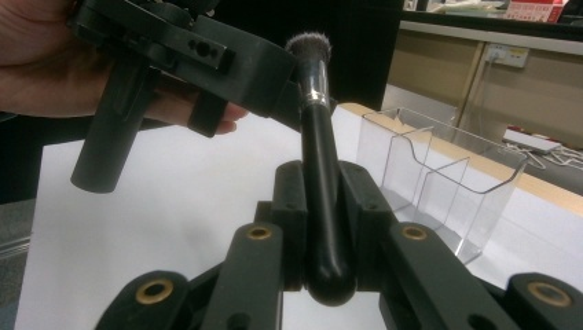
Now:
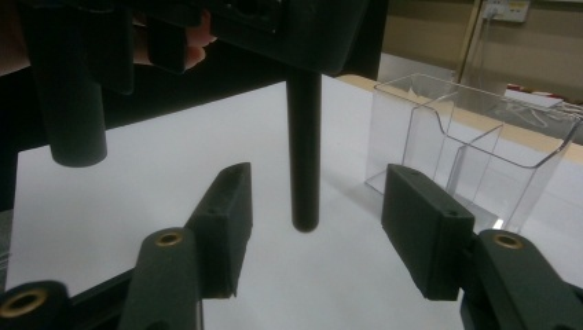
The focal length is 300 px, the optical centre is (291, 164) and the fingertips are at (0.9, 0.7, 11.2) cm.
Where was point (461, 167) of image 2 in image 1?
[429, 190]
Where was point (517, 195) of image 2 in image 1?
[472, 217]
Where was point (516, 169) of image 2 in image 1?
[469, 194]
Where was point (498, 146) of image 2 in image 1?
[466, 174]
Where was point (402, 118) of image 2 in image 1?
[383, 145]
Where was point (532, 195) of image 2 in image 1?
[486, 218]
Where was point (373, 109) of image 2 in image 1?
[360, 135]
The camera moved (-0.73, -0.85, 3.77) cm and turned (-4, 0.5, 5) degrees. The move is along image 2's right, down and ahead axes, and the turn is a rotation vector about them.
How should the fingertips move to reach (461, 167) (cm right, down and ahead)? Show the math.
Match in image 1: (429, 190)
Lens distortion: small
Without the rotation = (429, 190) rotated by (4, -0.5, -5) degrees = (426, 157)
Disparity in x = 426 − 461 = -35 px
Pixels from centre = 426 − 291 = 135 px
Depth = (focal length × move right − pixels from centre × move ahead) / disparity = (300 × (-0.73) − 135 × 3.77) / (-35) = (-219 − 508.95) / (-35) = -727.95 / (-35) = 20.8 cm
Right of the camera ≈ 11.9 cm
Down from the camera ≈ 0.1 cm
Offset = (right, down, depth) − fingertips = (11.9, 0.1, 20.8) − (0.9, 0.7, 11.2) = (11.0, -0.6, 9.6) cm
Would the fingertips close on that exact spot? no
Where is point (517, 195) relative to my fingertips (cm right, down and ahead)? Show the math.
Match in image 1: (472, 217)
Lens distortion: small
Without the rotation = (472, 217) rotated by (4, -0.5, -5) degrees = (470, 180)
Disparity in x = 470 − 517 = -47 px
Pixels from centre = 470 − 291 = 179 px
Depth = (focal length × move right − pixels from centre × move ahead) / disparity = (300 × (-0.73) − 179 × 3.77) / (-47) = (-219 − 674.83) / (-47) = -893.83 / (-47) = 19.0 cm
Right of the camera ≈ 14.5 cm
Down from the camera ≈ 2.0 cm
Offset = (right, down, depth) − fingertips = (14.5, 2.0, 19.0) − (0.9, 0.7, 11.2) = (13.6, 1.3, 7.8) cm
Would the fingertips close on that exact spot? no
